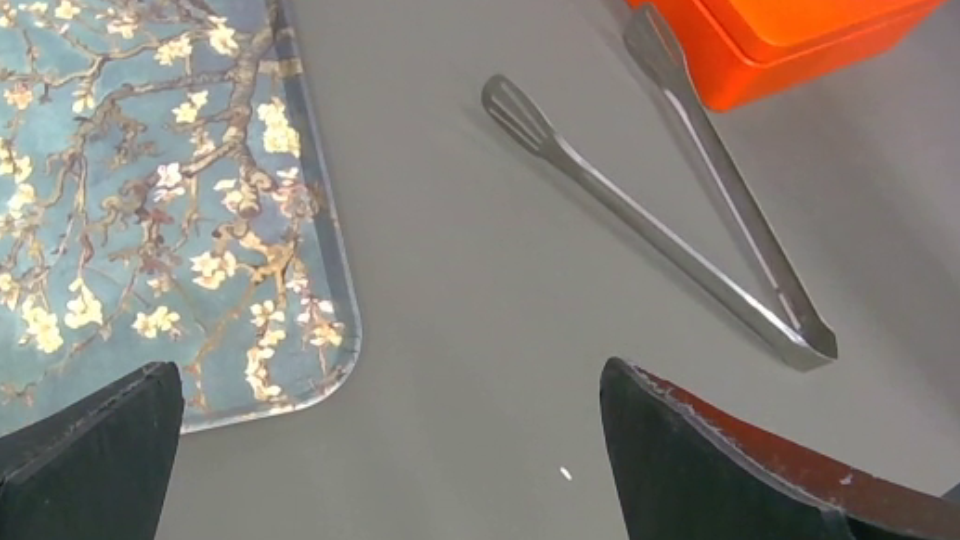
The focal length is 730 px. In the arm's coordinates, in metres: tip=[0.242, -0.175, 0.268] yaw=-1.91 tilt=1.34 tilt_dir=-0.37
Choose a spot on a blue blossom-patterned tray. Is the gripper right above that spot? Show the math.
Blue blossom-patterned tray: at (104, 205)
Spot straight below the gripper: (329, 538)
Offset right in the picture ≈ -0.139 m
Offset up in the picture ≈ 0.182 m
Picture right, in the arm's axes = (cos(yaw), sin(yaw)) = (cos(-1.91), sin(-1.91)) = (-0.333, -0.943)
Picture up, in the arm's axes = (-sin(yaw), cos(yaw)) = (0.943, -0.333)
Move = offset right × picture right + offset up × picture up = -0.139 × (-0.333, -0.943) + 0.182 × (0.943, -0.333) = (0.218, 0.070) m
New position = tip + move = (0.242, -0.175) + (0.218, 0.070) = (0.460, -0.105) m
Distance to move = √(0.218² + 0.070²) = 0.229 m
Lined up (within 0.02 m)? 0.229 ≥ 0.02, so no
